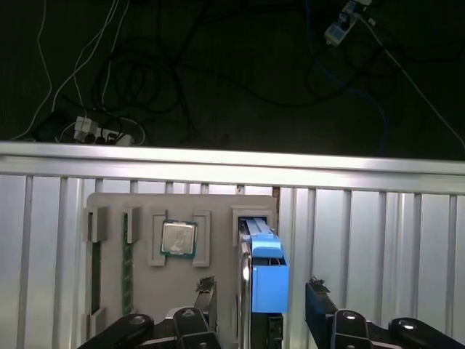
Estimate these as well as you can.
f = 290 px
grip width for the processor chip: 4 centimeters
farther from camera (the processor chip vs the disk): the processor chip
